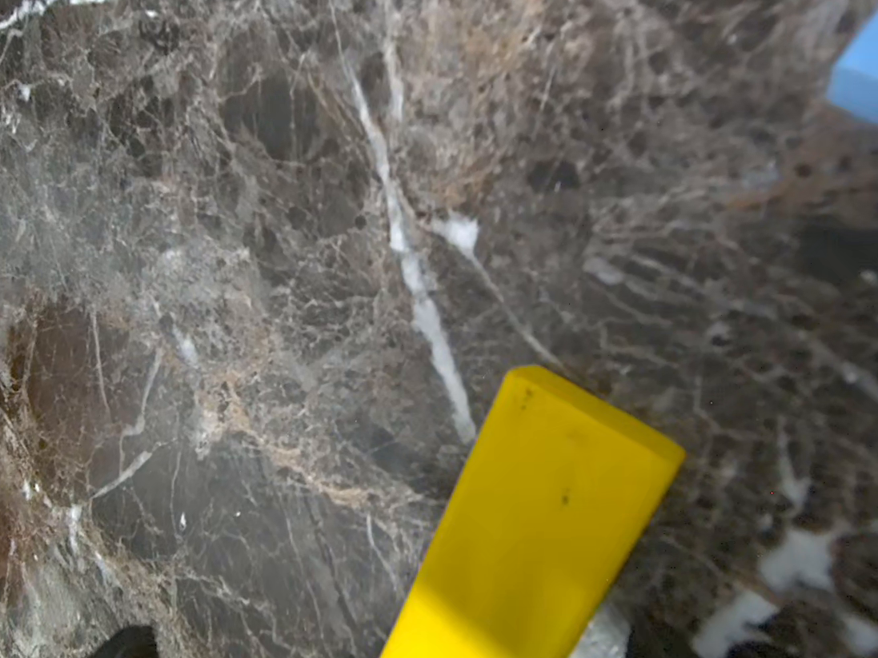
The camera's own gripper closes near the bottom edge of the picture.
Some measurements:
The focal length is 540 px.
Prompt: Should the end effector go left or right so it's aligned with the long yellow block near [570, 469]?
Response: right

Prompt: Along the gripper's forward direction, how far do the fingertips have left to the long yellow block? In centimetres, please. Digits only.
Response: 0.8

